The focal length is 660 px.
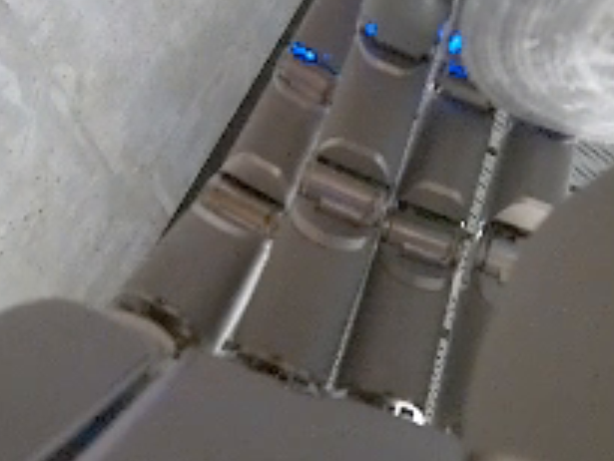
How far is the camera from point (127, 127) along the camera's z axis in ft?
3.164

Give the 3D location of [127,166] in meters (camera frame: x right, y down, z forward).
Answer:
(-0.255, -0.086, 1.003)

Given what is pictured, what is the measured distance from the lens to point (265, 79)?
125.4 cm

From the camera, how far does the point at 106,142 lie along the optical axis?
3.061ft

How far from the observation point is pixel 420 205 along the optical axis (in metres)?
0.118

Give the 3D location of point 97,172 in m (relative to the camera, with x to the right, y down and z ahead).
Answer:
(-0.279, -0.073, 0.944)

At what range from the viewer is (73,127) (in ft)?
2.840

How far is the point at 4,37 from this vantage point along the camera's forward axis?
0.715 meters

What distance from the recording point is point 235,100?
3.977 ft

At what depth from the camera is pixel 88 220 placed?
0.971 metres

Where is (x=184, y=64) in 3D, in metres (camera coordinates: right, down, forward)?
(-0.178, -0.230, 1.027)

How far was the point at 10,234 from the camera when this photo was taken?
33.16 inches
